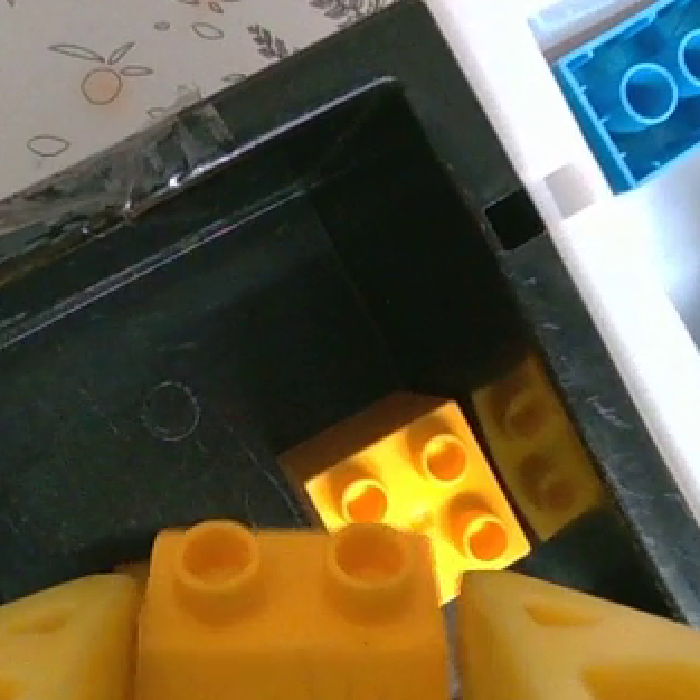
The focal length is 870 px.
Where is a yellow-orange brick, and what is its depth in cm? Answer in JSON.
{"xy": [285, 678], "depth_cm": 7.0}
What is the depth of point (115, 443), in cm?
18.6
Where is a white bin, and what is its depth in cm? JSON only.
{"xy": [522, 12], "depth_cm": 12.3}
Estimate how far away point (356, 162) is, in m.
0.150
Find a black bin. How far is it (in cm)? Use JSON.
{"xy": [7, 258], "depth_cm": 11.2}
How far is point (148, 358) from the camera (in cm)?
18.8
